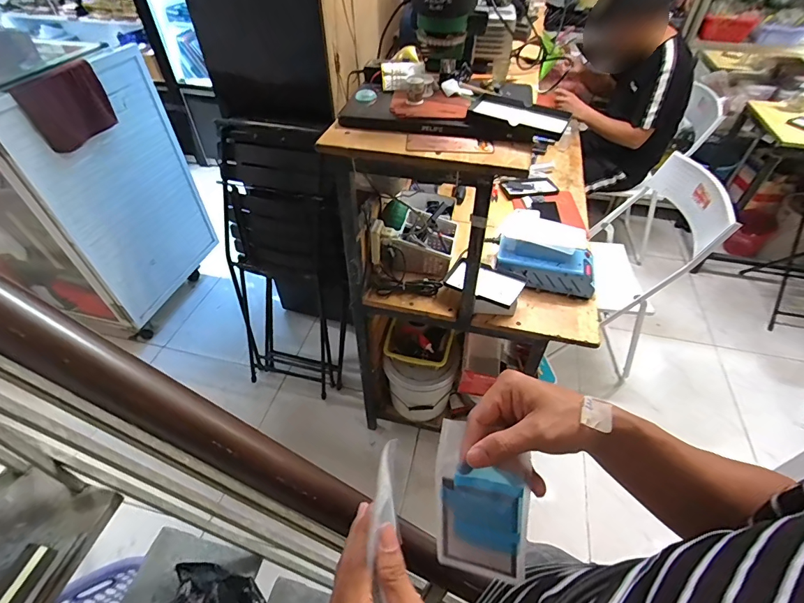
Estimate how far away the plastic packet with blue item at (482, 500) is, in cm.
34.7
